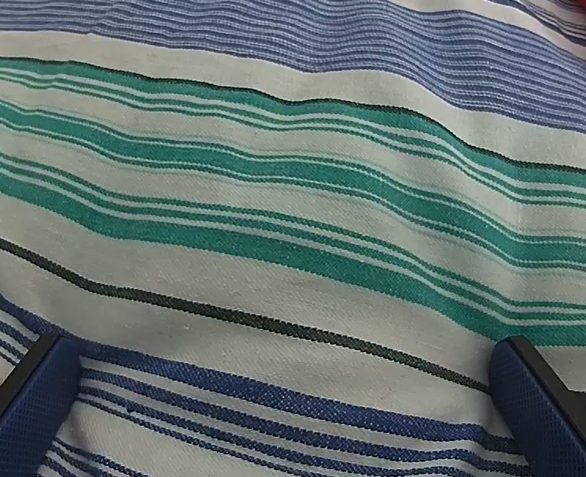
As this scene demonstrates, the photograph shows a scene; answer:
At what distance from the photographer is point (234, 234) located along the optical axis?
0.103 m

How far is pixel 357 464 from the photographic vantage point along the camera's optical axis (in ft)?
0.267

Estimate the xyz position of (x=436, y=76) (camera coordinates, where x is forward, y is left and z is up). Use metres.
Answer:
(0.136, -0.044, 0.048)

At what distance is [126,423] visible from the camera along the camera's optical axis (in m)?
0.084

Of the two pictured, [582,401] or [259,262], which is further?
[259,262]

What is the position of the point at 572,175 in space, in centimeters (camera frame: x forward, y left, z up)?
(11.6, -7.6, 1.6)

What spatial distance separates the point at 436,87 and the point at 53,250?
4.39 inches

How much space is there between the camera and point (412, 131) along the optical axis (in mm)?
122

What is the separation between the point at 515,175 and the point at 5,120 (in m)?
0.143

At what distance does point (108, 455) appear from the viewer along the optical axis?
80 millimetres

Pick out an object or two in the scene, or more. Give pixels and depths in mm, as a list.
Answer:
- striped bedspread (174, 121): 122 mm

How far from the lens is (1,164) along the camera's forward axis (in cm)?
11.3

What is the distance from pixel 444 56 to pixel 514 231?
0.068 metres

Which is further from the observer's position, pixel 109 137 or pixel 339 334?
pixel 109 137

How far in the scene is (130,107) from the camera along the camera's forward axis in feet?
0.409

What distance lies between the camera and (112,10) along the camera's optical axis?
0.502 feet

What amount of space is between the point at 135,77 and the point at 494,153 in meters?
0.103

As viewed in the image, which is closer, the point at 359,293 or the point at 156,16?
the point at 359,293
